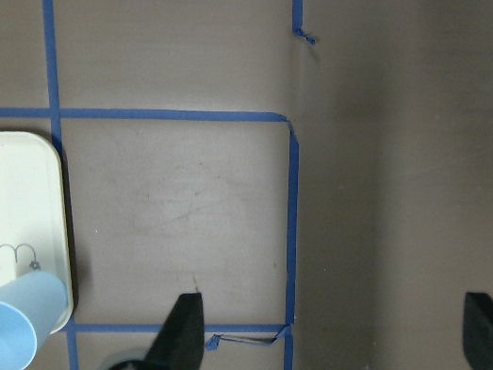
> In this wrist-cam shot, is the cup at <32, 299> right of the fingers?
No.
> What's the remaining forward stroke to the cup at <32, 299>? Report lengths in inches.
9.3
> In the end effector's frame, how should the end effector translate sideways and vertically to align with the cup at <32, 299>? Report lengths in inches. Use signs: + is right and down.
[-10.6, 4.5]
